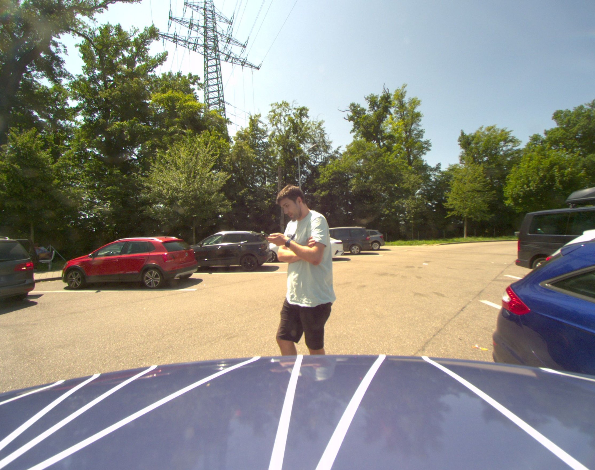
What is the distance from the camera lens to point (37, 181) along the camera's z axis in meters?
12.0

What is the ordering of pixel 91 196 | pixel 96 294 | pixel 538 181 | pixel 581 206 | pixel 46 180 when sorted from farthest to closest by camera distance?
pixel 538 181 → pixel 91 196 → pixel 46 180 → pixel 96 294 → pixel 581 206

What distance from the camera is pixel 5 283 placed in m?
5.45

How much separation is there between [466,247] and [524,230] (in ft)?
44.8

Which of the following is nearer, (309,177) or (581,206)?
(581,206)

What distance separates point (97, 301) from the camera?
252 inches

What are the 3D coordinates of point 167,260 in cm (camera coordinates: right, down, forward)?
(-369, 72, 702)

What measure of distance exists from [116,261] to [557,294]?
8.81m

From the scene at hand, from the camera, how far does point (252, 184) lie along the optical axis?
26720 millimetres

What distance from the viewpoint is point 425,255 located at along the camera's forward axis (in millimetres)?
14412

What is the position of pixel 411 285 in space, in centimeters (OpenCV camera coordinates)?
(331, 145, 699)

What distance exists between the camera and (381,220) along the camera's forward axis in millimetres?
28467

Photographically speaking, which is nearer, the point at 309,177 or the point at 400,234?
the point at 309,177

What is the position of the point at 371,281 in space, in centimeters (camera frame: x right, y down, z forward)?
(238, 148, 773)

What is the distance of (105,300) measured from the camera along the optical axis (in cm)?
647

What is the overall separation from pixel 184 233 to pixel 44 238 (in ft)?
29.3

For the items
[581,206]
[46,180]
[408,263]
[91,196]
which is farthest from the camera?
[91,196]

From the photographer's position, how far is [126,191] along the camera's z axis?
2109 centimetres

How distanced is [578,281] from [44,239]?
2524cm

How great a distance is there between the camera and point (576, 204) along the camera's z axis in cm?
602

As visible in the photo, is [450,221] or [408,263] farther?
[450,221]

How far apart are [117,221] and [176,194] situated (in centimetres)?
702

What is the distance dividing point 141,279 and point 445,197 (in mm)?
37112
